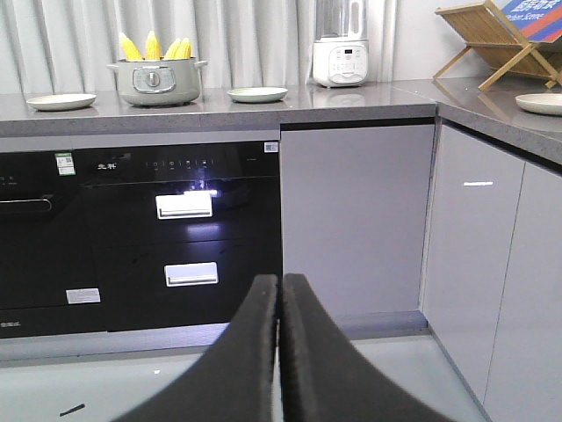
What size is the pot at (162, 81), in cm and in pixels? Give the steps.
True span ≈ 23.8 cm
Opposite edges: (118, 83), (199, 81)
Span in the image = sqrt((199 - 118)^2 + (83 - 81)^2) = 81 px
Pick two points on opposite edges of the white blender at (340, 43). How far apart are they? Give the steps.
True span ≈ 20.3 cm
Opposite edges: (313, 43), (368, 43)
Span in the image = 368 - 313 = 55 px
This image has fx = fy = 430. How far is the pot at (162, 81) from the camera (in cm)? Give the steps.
Distance from the camera = focal length * true span / span in the image = 430 * 23.8 / 81 = 126.3 cm
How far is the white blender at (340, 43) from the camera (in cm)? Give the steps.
Distance from the camera = focal length * true span / span in the image = 430 * 20.3 / 55 = 158.7 cm
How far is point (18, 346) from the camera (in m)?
1.478
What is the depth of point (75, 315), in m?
1.417
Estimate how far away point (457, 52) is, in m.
1.826
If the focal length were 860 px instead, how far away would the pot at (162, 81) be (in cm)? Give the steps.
Distance from the camera = focal length * true span / span in the image = 860 * 23.8 / 81 = 252.7 cm
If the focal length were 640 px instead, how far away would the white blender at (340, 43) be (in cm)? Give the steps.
Distance from the camera = focal length * true span / span in the image = 640 * 20.3 / 55 = 236.2 cm
